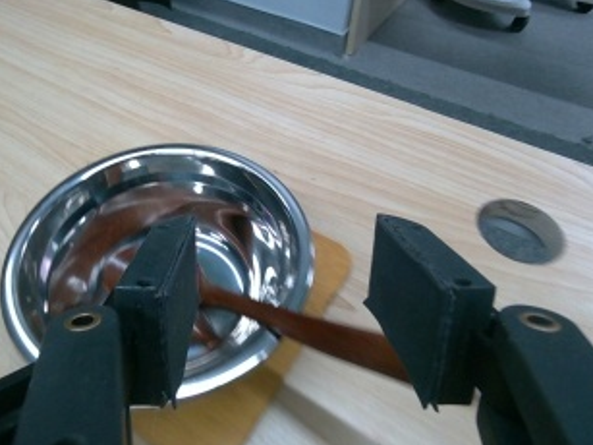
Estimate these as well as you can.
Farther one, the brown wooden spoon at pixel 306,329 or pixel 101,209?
Pixel 101,209
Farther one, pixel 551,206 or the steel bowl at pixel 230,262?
Pixel 551,206
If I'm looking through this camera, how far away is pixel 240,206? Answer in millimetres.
220 mm
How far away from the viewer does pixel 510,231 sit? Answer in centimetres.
27.5 cm
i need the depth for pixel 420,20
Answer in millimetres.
1669 mm
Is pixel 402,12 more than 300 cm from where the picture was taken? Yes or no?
No
